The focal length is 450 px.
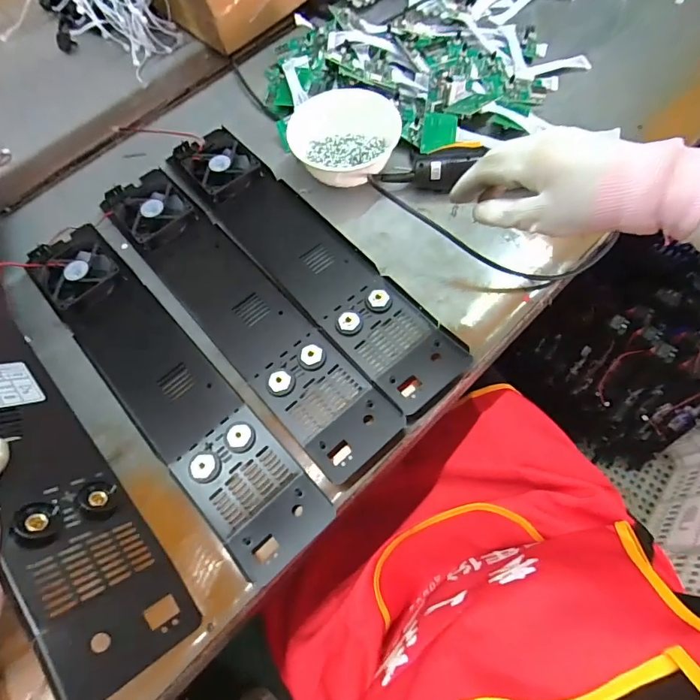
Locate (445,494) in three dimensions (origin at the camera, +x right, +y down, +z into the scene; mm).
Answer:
(116, 175, 540)

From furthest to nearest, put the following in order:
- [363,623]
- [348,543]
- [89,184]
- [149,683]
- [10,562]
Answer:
[89,184]
[348,543]
[363,623]
[149,683]
[10,562]

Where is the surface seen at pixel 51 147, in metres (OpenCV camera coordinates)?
(-0.455, -0.308, 0.679)

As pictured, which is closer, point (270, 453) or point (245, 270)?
point (270, 453)

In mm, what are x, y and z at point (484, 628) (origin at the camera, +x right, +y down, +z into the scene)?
(83, 172, 275)

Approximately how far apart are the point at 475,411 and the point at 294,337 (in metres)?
0.251

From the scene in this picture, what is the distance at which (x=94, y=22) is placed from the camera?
756 mm

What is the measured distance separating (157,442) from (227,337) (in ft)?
0.433

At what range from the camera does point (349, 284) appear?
0.522 meters

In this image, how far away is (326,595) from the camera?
1.726 feet

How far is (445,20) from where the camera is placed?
2.417 ft

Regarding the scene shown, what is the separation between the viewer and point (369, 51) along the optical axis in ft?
2.178

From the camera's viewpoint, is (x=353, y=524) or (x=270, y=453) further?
(x=353, y=524)

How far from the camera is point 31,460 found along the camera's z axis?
0.363 metres

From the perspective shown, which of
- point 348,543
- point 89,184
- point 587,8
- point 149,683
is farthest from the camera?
point 587,8

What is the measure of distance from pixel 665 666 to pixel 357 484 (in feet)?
0.869

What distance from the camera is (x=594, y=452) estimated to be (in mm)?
1146

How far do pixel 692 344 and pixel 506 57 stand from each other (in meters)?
0.550

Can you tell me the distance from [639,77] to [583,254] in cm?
36.4

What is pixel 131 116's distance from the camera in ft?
2.292

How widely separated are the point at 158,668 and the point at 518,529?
14.49 inches

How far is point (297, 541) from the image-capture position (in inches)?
16.11
